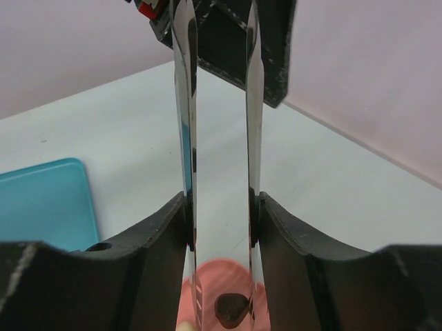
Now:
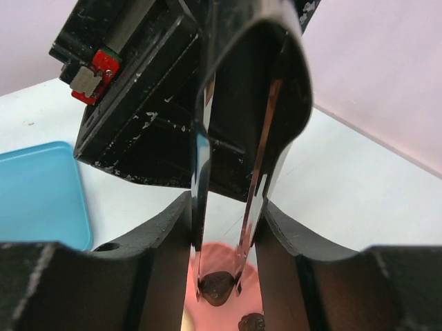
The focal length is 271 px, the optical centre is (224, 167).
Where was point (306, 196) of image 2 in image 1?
[312, 210]
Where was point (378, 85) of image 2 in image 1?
[379, 100]
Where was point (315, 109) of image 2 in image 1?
[318, 123]
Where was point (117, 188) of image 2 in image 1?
[126, 204]
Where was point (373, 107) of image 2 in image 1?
[376, 120]
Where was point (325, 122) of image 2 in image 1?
[329, 136]
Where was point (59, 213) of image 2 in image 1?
[69, 229]
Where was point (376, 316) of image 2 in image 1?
on the gripper
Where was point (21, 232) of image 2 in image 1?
hidden
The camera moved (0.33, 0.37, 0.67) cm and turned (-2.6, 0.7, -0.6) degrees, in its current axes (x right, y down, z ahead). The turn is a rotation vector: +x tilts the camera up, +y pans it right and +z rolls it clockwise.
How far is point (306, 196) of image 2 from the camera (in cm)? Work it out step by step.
In image 1: (312, 210)
Lens distortion: small
Without the rotation = (312, 210) rotated by (2.6, -0.7, 0.6) degrees = (307, 198)
Parallax in y = 198 - 196 = 2 px, too small to triangulate
Depth by eye ≈ 34.2 cm
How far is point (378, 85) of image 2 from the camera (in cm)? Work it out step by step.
In image 1: (379, 100)
Lens distortion: small
Without the rotation = (379, 100) rotated by (2.6, -0.7, 0.6) degrees = (377, 89)
Parallax in y = 89 - 85 = 4 px, too small to triangulate
Depth by eye ≈ 41.0 cm
